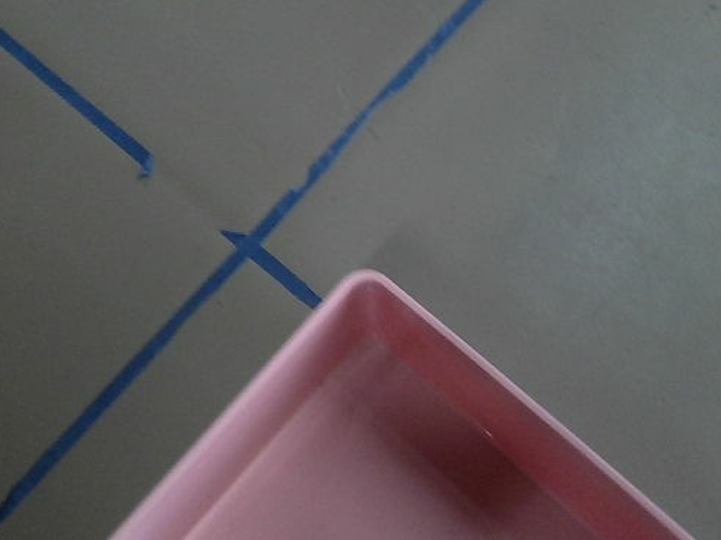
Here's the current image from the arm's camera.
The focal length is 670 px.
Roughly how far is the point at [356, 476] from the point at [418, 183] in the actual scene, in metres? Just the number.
0.183
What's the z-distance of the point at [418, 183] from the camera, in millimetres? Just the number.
429
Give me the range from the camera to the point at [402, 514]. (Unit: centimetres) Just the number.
37.6
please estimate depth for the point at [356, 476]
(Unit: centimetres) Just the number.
38.1
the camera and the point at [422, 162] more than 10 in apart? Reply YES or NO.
YES
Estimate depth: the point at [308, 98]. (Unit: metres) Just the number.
0.447
